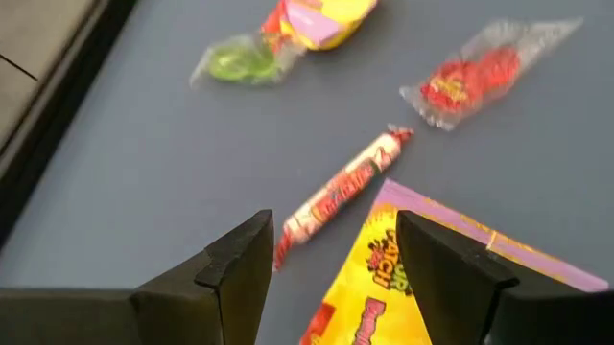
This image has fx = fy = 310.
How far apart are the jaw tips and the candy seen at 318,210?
2.6 cm
